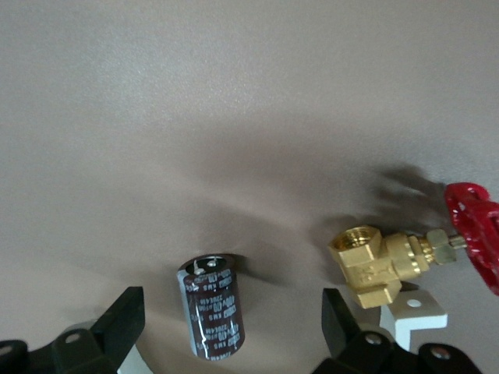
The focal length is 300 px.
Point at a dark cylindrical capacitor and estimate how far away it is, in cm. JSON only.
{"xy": [207, 276], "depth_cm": 14.7}
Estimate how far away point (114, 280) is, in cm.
17.8
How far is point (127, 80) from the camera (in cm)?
15.3
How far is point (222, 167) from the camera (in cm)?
16.0
